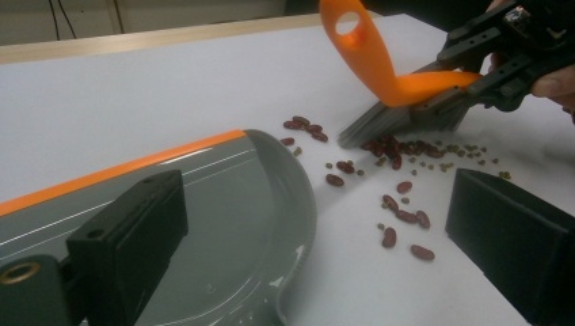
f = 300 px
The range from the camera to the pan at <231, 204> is 20.5cm.
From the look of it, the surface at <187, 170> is 21.7cm from the camera.
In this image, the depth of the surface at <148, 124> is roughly 25.5cm.
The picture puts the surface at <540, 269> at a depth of 6.3cm.
